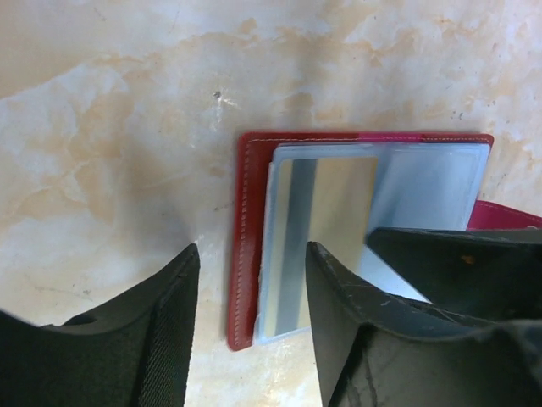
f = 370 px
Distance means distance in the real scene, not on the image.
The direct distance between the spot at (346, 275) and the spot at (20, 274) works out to 4 inches.
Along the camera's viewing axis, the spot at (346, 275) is 4 inches out.
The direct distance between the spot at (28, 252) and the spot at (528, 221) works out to 10 inches.
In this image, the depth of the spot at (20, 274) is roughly 5 inches.
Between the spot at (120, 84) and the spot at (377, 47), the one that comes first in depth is the spot at (120, 84).
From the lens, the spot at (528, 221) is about 9 inches away.
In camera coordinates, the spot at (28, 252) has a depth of 5 inches.
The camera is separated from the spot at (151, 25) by 5 inches.
